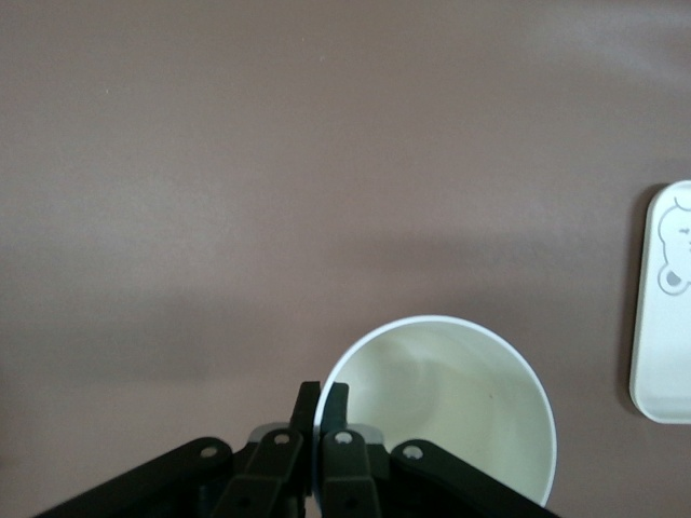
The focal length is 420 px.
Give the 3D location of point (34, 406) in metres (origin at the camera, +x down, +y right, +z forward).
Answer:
(0.119, -0.262, 0.345)

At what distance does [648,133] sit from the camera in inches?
14.85

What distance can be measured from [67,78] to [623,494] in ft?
2.014

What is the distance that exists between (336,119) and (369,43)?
7.0cm

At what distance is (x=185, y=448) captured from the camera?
4.51 inches

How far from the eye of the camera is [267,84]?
34.6 cm

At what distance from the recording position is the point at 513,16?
36.1 cm

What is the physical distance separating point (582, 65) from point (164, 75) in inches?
14.16

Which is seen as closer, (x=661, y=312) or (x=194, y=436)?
(x=194, y=436)

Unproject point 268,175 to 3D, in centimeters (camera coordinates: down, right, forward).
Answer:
(-7.4, -6.7, 35.0)

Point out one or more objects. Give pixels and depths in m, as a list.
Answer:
- cup [448,404]: 0.197 m

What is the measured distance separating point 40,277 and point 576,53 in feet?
1.626

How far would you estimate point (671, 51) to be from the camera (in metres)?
0.375

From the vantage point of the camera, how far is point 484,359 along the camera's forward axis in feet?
0.544

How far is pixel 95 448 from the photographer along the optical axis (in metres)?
0.351

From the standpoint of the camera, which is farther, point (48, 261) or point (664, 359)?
point (664, 359)

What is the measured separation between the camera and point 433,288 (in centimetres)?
36.8
